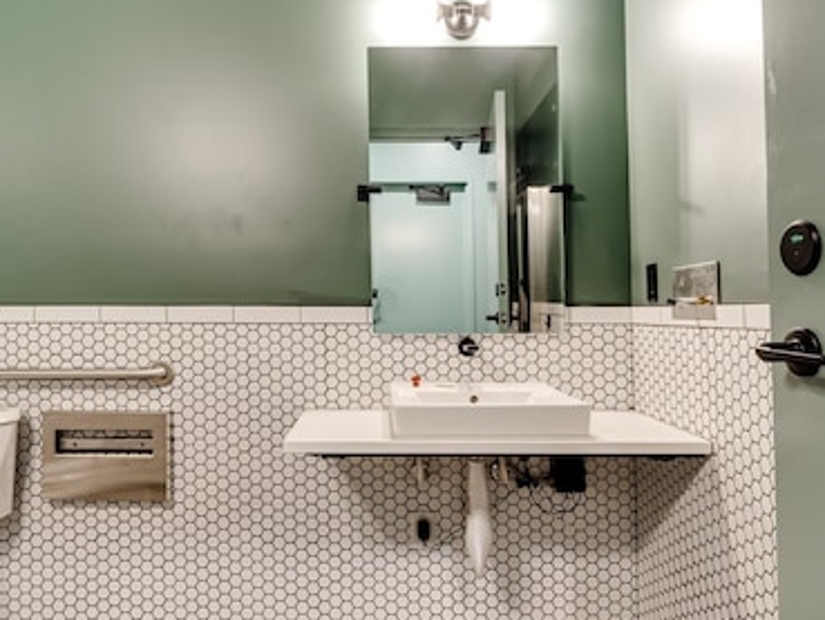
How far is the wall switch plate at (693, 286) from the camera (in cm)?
187.2
